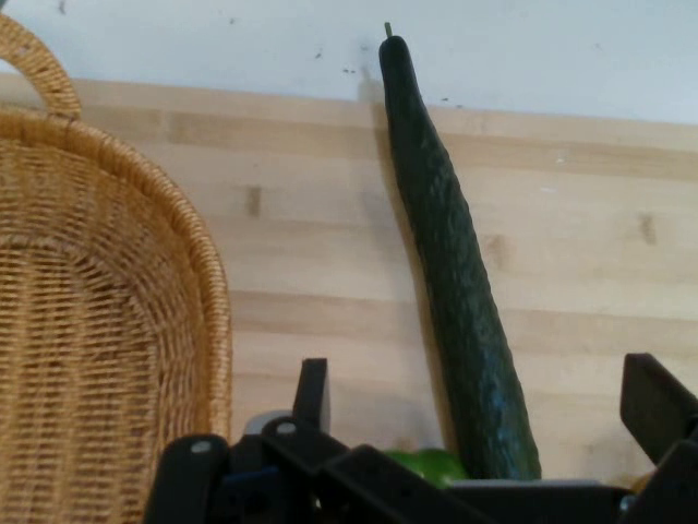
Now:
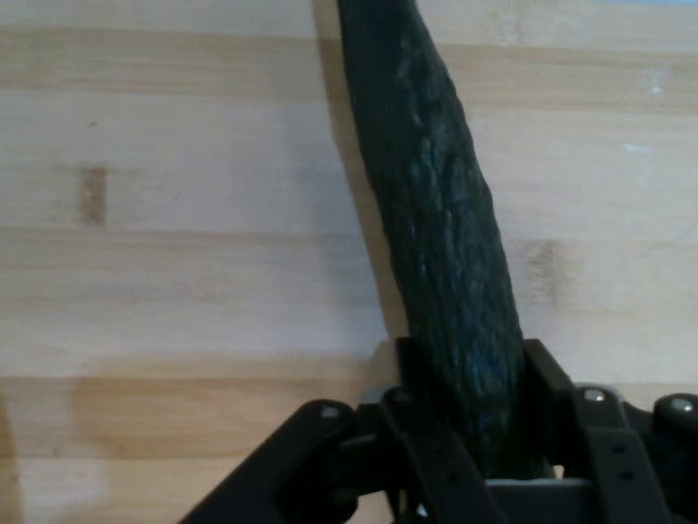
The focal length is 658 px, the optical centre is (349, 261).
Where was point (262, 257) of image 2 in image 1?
[343, 236]
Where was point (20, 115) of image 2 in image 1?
[217, 160]
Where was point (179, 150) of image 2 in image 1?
[300, 181]
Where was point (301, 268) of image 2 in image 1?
[364, 243]
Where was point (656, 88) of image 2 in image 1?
[559, 160]
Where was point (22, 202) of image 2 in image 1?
[218, 203]
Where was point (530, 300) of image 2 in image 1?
[488, 265]
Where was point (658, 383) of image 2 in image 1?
[558, 311]
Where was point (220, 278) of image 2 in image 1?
[321, 246]
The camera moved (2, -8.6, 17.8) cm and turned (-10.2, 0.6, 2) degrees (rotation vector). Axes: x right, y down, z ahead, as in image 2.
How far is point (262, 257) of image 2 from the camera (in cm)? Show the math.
In image 1: (343, 236)
Lens distortion: small
Without the rotation = (343, 236) rotated by (10.2, -0.6, -2) degrees = (333, 117)
Parallax in y = 117 − 257 = -140 px
Pixels from centre = 117 − 261 = -144 px
Depth = (focal length × move down − pixels from centre × move ahead) ÷ parallax = (658 × (-8.6) − (-144) × 17.8) ÷ (-140) = (-5658.8 − (-2563.2)) ÷ (-140) = -3095.6 ÷ (-140) = 22.1 cm
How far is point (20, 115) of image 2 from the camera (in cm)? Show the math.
In image 1: (217, 160)
Lens distortion: small
Without the rotation = (217, 160) rotated by (10.2, -0.6, -2) degrees = (198, 40)
Parallax in x = 198 − 20 = 178 px
Pixels from centre = 198 − 349 = -151 px
Depth = (focal length × move right − pixels from centre × move ahead) ÷ parallax = (658 × 2 − (-151) × 17.8) ÷ 178 = (1316 − (-2687.8)) ÷ 178 = 4003.8 ÷ 178 = 22.5 cm
